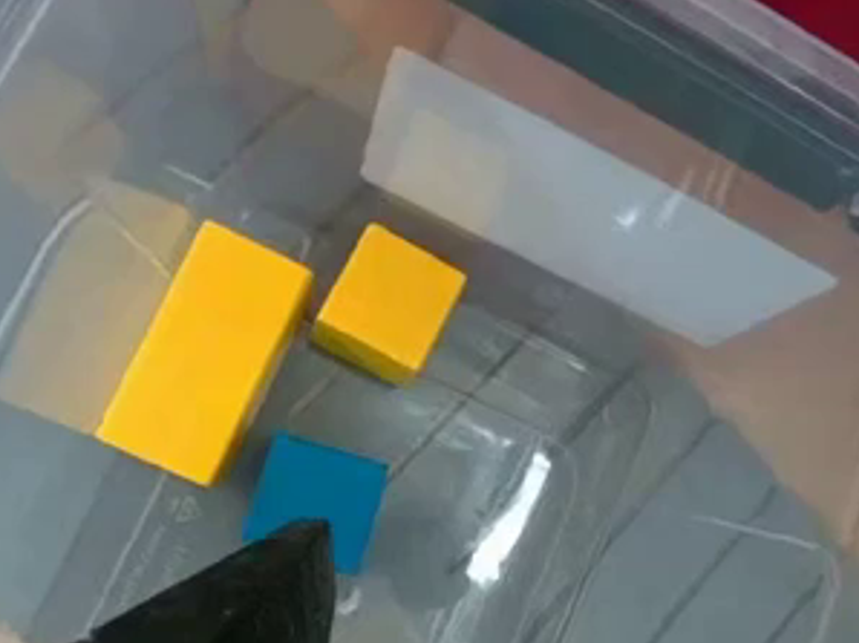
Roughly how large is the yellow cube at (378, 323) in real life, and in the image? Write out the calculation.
Physical size ≈ 3.8 cm
Edge pixels: (358, 365), (417, 247)
Apparent size = sqrt((417 - 358)^2 + (365 - 247)^2) = 132 px
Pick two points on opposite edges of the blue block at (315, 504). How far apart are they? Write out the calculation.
Physical size ≈ 3.1 cm
Edge pixels: (259, 487), (372, 521)
Apparent size = sqrt((372 - 259)^2 + (521 - 487)^2) = 118 px
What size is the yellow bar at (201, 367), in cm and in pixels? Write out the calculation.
Physical size ≈ 6.1 cm
Edge pixels: (154, 462), (263, 246)
Apparent size = sqrt((263 - 154)^2 + (462 - 246)^2) = 242 px
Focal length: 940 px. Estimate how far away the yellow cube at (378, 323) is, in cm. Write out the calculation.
Depth = focal length * physical size / apparent size = 940 * 3.8 / 132 = 27.1 cm
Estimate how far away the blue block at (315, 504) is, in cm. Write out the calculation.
Depth = focal length * physical size / apparent size = 940 * 3.1 / 118 = 24.7 cm
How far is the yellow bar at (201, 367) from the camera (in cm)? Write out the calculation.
Depth = focal length * physical size / apparent size = 940 * 6.1 / 242 = 23.7 cm
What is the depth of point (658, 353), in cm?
30.6
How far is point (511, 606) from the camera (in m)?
0.285
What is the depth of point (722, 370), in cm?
31.2
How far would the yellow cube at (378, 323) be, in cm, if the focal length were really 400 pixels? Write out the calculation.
Depth = focal length * physical size / apparent size = 400 * 3.8 / 132 = 11.5 cm
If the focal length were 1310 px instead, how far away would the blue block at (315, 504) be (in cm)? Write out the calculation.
Depth = focal length * physical size / apparent size = 1310 * 3.1 / 118 = 34.4 cm
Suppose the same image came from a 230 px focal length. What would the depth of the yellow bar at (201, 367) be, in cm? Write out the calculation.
Depth = focal length * physical size / apparent size = 230 * 6.1 / 242 = 5.8 cm
